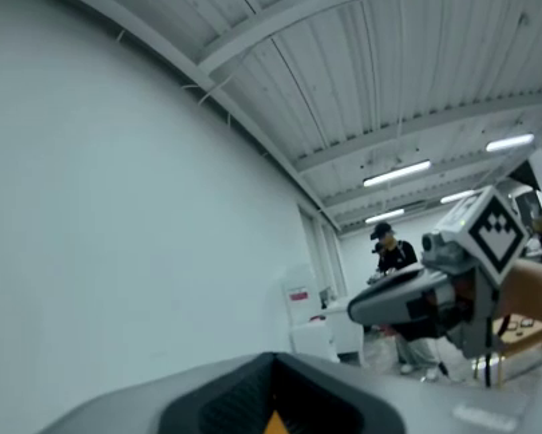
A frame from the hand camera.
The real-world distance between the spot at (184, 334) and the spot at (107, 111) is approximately 1262 millimetres.
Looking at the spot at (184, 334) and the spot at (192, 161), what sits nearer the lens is the spot at (184, 334).
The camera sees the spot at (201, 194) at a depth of 1400 millimetres.
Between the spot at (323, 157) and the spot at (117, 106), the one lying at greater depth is the spot at (323, 157).
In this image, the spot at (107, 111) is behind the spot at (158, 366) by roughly 214 millimetres.
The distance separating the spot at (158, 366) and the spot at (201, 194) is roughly 1097 millimetres.
